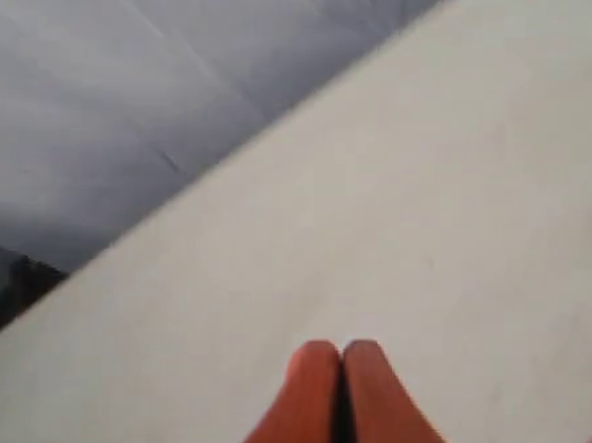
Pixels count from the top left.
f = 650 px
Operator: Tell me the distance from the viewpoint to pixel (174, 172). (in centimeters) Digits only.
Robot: 77.4
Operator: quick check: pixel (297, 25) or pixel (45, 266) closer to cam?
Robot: pixel (297, 25)
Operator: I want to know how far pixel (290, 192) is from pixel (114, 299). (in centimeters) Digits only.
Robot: 20.4
